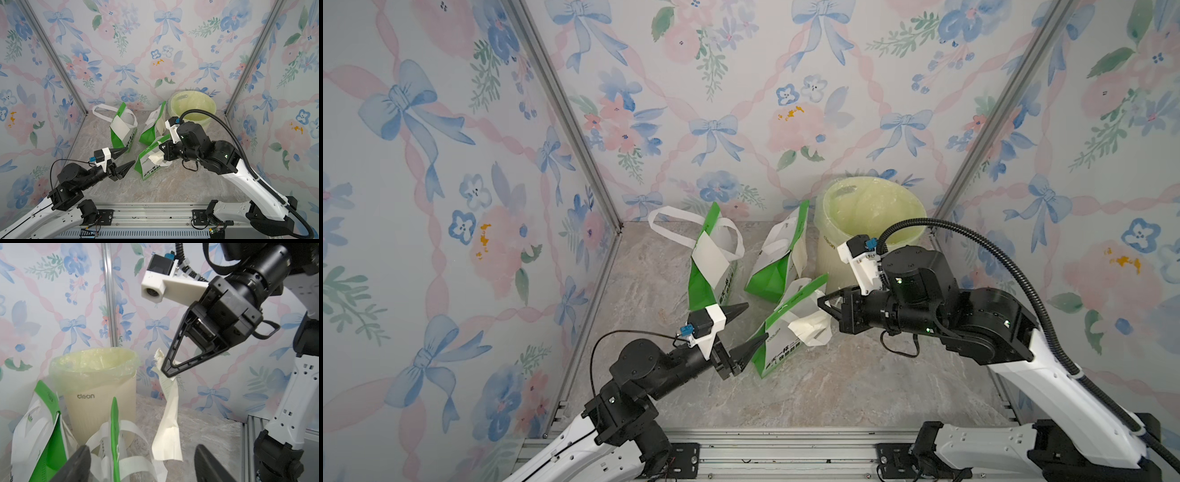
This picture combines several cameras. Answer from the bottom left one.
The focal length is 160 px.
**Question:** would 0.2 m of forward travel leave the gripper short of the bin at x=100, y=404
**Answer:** Yep

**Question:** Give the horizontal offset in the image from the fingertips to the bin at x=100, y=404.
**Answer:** Left by 0.118 m

